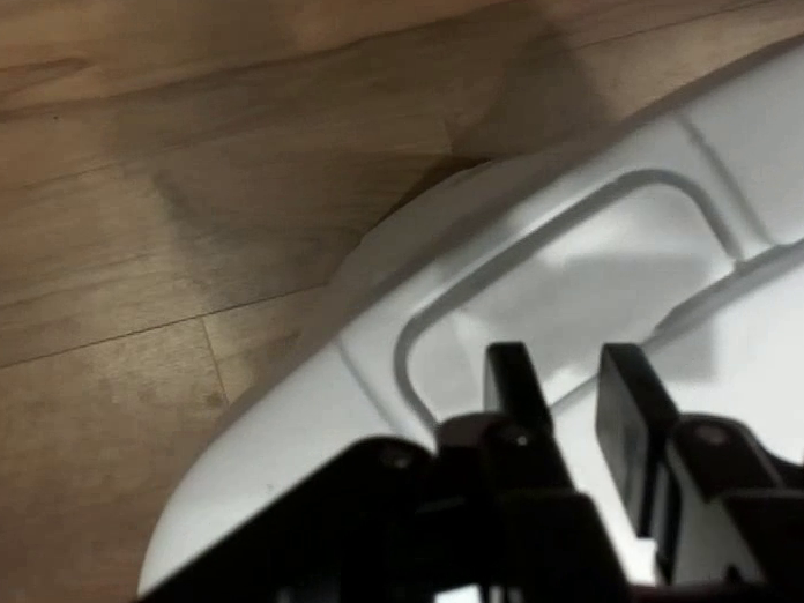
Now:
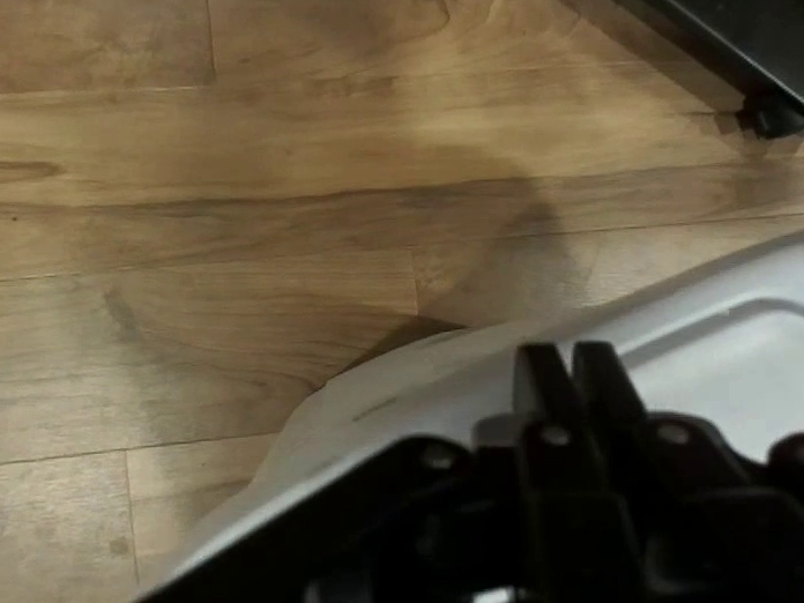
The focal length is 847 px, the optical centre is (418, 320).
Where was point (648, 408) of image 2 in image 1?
moved
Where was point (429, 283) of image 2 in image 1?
[457, 118]
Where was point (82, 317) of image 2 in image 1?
[137, 201]
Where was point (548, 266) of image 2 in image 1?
[572, 82]
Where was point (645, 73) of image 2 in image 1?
out of view
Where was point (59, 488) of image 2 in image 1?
[150, 357]
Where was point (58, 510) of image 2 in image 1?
[153, 376]
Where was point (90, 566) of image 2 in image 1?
[191, 421]
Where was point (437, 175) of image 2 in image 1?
[449, 5]
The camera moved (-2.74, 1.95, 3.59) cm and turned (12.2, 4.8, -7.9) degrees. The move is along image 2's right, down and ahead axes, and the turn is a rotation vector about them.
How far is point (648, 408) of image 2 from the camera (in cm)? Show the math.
Same point in image 1: it moved, so can't triangulate
Estimated depth ~ 13.9 cm
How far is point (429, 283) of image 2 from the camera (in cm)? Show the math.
Same point in image 1: (457, 118)
Lens distortion: small
Without the rotation = (457, 118) rotated by (-12.2, -4.8, 7.9) degrees = (400, 304)
Parallax in x = 400 - 429 = -29 px
Pixels from centre = 400 - 418 = -18 px
Depth = (focal length * move right - pixels from centre * move ahead) / parallax = (847 * (-2.74) - (-18) * 3.59) / (-29) = (-2320.78 - (-64.62)) / (-29) = -2256.16 / (-29) = 77.8 cm
